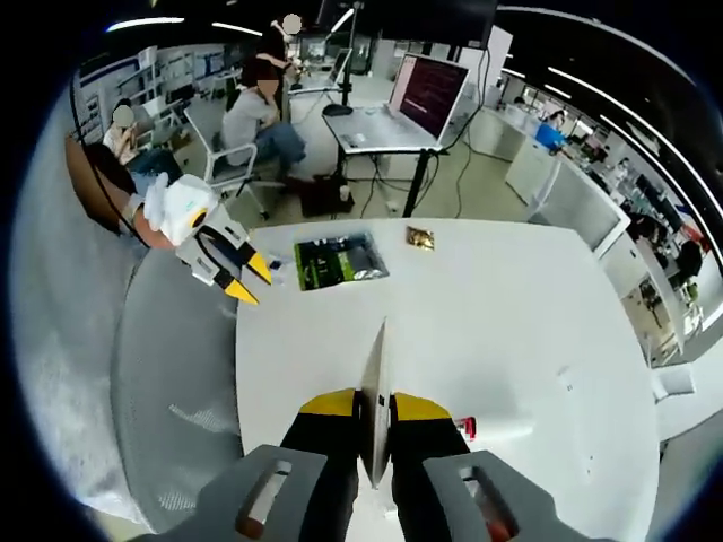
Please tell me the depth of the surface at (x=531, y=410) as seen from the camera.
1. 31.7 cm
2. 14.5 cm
1
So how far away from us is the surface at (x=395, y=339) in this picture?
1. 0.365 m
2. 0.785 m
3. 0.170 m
1
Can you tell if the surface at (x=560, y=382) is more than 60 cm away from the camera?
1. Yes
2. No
2
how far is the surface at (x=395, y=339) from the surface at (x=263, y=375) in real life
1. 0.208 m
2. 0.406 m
1
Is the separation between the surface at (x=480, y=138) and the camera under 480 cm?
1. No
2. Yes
2
